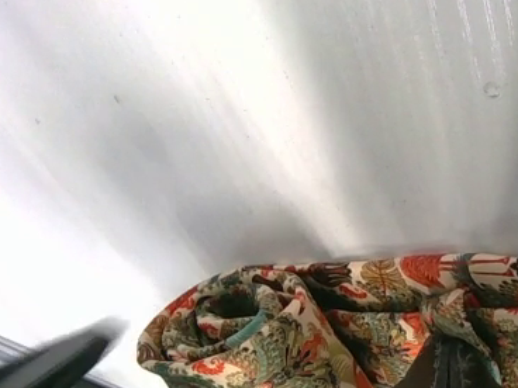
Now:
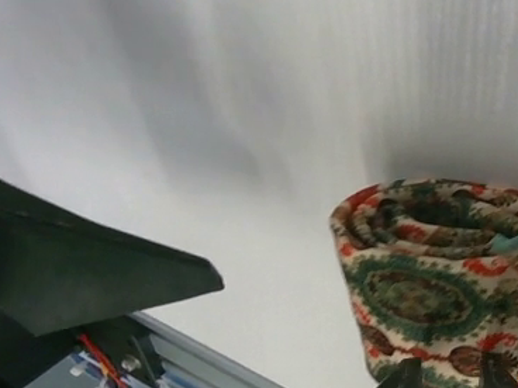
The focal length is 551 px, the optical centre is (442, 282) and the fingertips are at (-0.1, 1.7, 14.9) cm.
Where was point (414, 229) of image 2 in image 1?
[208, 326]
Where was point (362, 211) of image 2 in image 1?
[178, 315]
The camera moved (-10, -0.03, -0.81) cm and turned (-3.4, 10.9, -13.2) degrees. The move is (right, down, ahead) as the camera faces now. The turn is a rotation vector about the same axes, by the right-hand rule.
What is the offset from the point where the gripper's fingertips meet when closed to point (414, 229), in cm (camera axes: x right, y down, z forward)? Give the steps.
In image 1: (208, 326)
Lens distortion: small
Corrected for the turn = (208, 326) rotated by (3.4, -10.9, 13.2) degrees = (72, 223)
Disparity in x = 72 − 414 = -342 px
Pixels from centre = 72 − 442 = -370 px
Depth = (focal length × move right − pixels from centre × move ahead) / disparity = (551 × (-10) − (-370) × (-0.81)) / (-342) = (-5510 − 299.7) / (-342) = -5809.7 / (-342) = 17.0 cm
Right of the camera = (x − centre x) × depth / focal length = (414 − 442) × 17.0 / 551 = -0.9 cm
Down from the camera = (y − centre y) × depth / focal length = (229 − 282) × 17.0 / 551 = -1.6 cm
Offset = (right, down, depth) − fingertips = (-0.9, -1.6, 17.0) − (-0.1, 1.7, 14.9) = (-0.8, -3.3, 2.1) cm
Would closing now pinch that exact spot? no
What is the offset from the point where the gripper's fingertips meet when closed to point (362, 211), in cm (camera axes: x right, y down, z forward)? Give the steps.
In image 1: (178, 315)
Lens distortion: small
Corrected for the turn = (178, 315) rotated by (3.4, -10.9, 13.2) degrees = (38, 203)
Disparity in x = 38 − 362 = -324 px
Pixels from centre = 38 − 442 = -404 px
Depth = (focal length × move right − pixels from centre × move ahead) / disparity = (551 × (-10) − (-404) × (-0.81)) / (-324) = (-5510 − 327.24) / (-324) = -5837.24 / (-324) = 18.0 cm
Right of the camera = (x − centre x) × depth / focal length = (362 − 442) × 18.0 / 551 = -2.6 cm
Down from the camera = (y − centre y) × depth / focal length = (211 − 282) × 18.0 / 551 = -2.3 cm
Offset = (right, down, depth) − fingertips = (-2.6, -2.3, 18.0) − (-0.1, 1.7, 14.9) = (-2.5, -4.0, 3.1) cm
Would closing now pinch that exact spot? no
